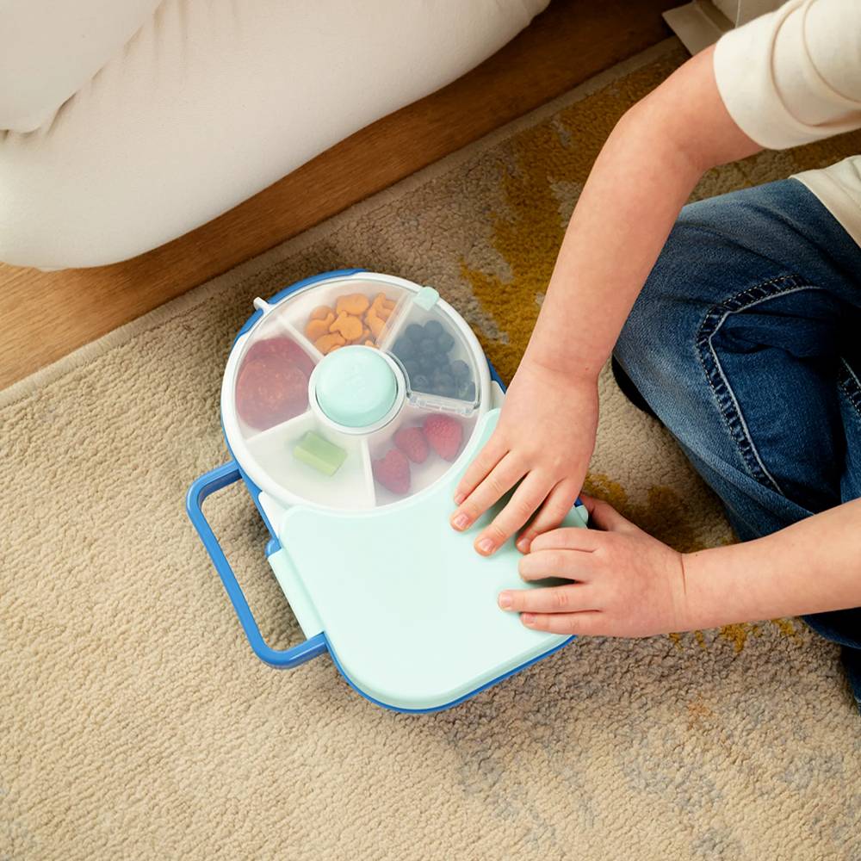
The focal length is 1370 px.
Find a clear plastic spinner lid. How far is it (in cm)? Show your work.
Position in the image: (353, 393)
Edges: (226, 432), (482, 355)
Span in pixels = √((482 - 226)² + (432 - 355)²) = 267 px
Real span ≈ 16.8 cm
Depth = focal length · real span / span in pixels = 1370 · 16.8 / 267 = 86.2 cm
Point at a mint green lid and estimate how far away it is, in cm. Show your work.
Position in the image: (356, 387)
Edges: (326, 356), (383, 416)
Span in pixels = √((383 - 326)² + (416 - 356)²) = 83 px
Real span ≈ 5.1 cm
Depth = focal length · real span / span in pixels = 1370 · 5.1 / 83 = 84.2 cm
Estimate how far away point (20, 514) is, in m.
0.90
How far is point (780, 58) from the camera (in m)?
0.69
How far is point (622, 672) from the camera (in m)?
0.91
